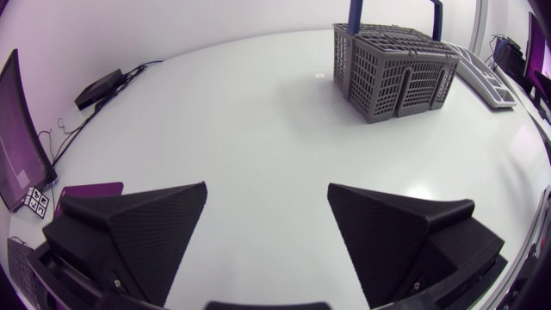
Depth difference? point (193, 19) vs. point (269, 294). A rough figure will do. 0.43m
Depth difference? point (134, 46) vs. point (175, 178). A rough figure will do. 0.33m
Depth difference? point (350, 124) vs. point (173, 259). A rough figure will do. 0.21m
Is point (343, 112) less than 0.68m out from the lens? Answer yes or no. Yes
what is distance between point (350, 124) and point (193, 19)
A rough figure will do. 0.64m
What is the distance between point (175, 178) and point (343, 112), measured point to point? A rough figure will do. 0.28m
